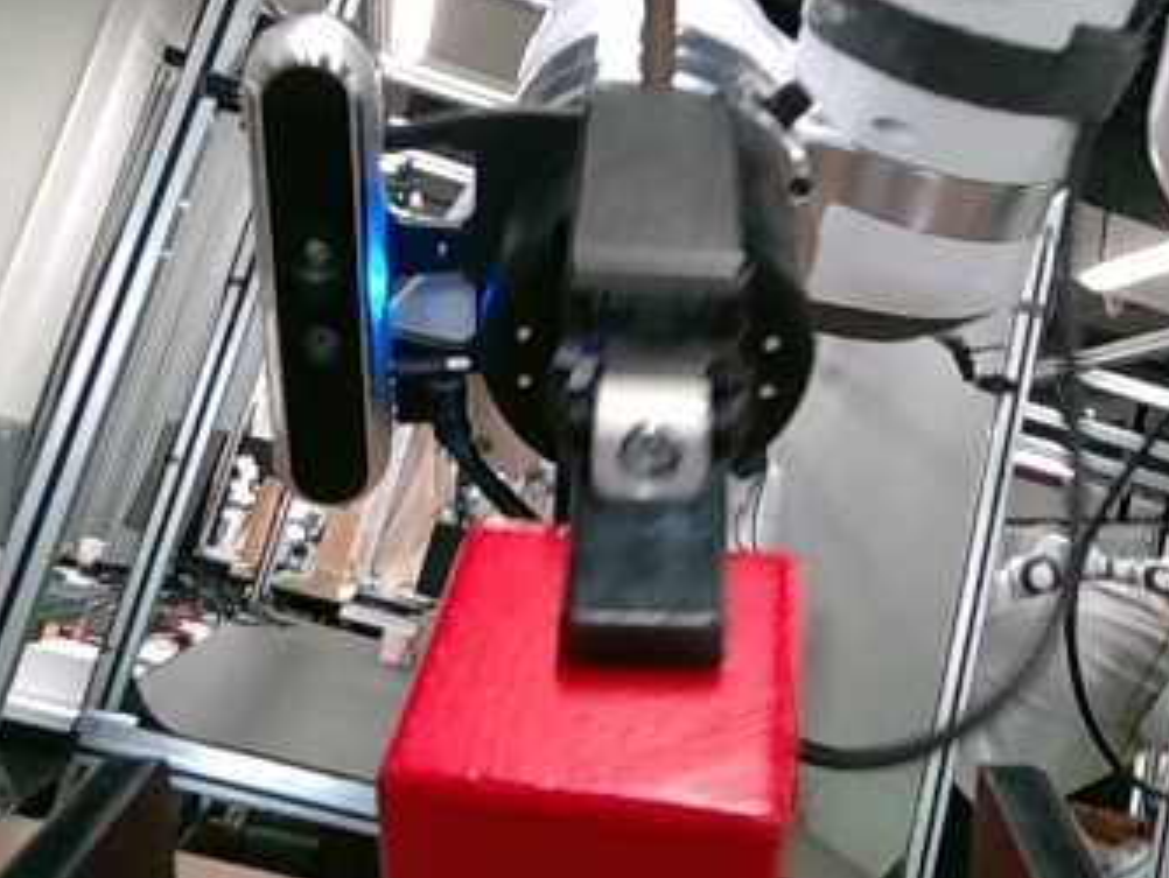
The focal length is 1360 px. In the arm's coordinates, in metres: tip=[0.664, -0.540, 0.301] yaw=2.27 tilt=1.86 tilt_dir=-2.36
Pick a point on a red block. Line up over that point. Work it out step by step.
Red block: at (579, 813)
Spot straight below the gripper: (580, 790)
Error right in the picture ≈ 0.001 m
Error up in the picture ≈ -0.016 m
Picture right, in the arm's axes = (cos(yaw), sin(yaw)) = (cos(2.27), sin(2.27)) = (-0.644, 0.765)
Picture up, in the arm's axes = (-sin(yaw), cos(yaw)) = (-0.765, -0.644)
Move = error right × picture right + error up × picture up = 0.001 × (-0.644, 0.765) + (-0.016) × (-0.765, -0.644) = (0.012, 0.011) m
Target = tip + move = (0.664, -0.540) + (0.012, 0.011) = (0.676, -0.529) m
Length of the move = √(0.012² + 0.011²) = 0.016 m
Lined up to begin with (within 0.02 m)? 0.016 < 0.02, so yes
